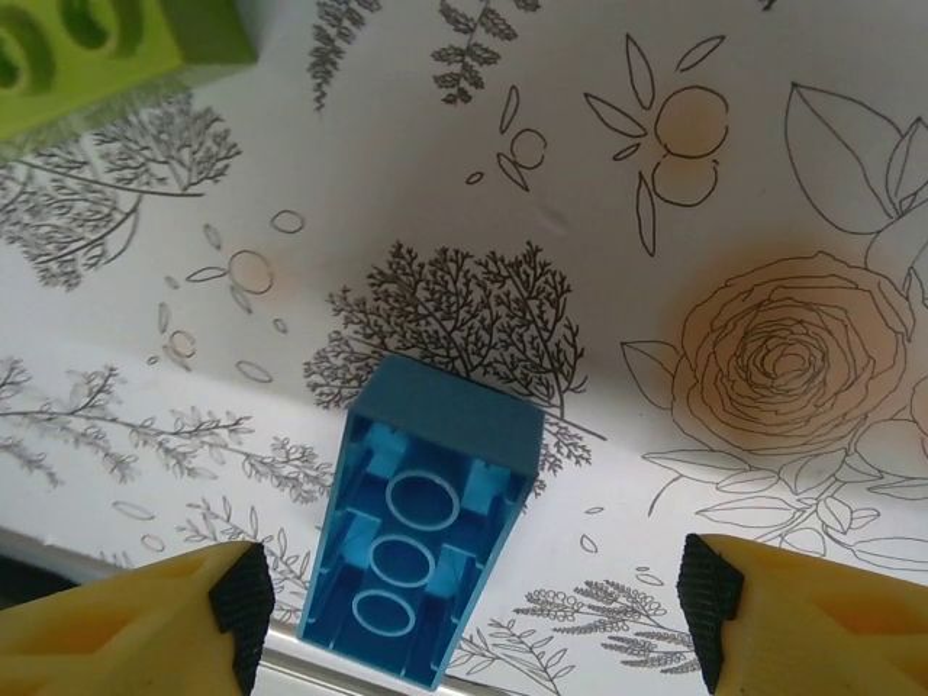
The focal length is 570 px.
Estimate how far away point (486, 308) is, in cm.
10.3
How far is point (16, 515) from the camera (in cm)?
15.9
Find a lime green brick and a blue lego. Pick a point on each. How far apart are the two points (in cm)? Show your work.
Lime green brick: pixel (81, 61), depth ≈ 7.8 cm
Blue lego: pixel (440, 453), depth ≈ 9.6 cm
Offset in the image plane ≈ 7.6 cm
Depth offset = 9.6 − 7.8 = 1.8 cm
Straight-line distance = √(offset in the image plane² + depth offset²) = √(7.6² + 1.8²) = 7.8 cm
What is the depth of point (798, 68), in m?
0.08
